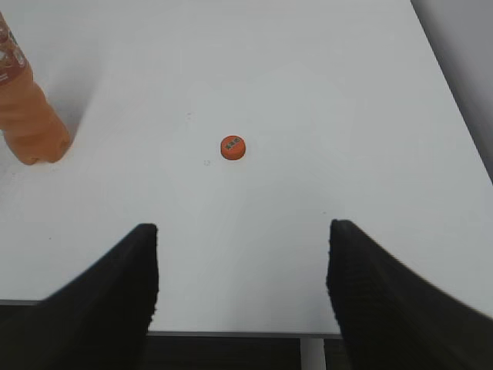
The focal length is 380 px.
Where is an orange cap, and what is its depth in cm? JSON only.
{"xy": [233, 148], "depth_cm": 44.8}
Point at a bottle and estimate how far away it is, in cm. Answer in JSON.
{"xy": [36, 135], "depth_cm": 42.0}
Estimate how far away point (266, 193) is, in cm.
42.9
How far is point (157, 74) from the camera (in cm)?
56.4
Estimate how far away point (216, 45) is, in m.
0.601
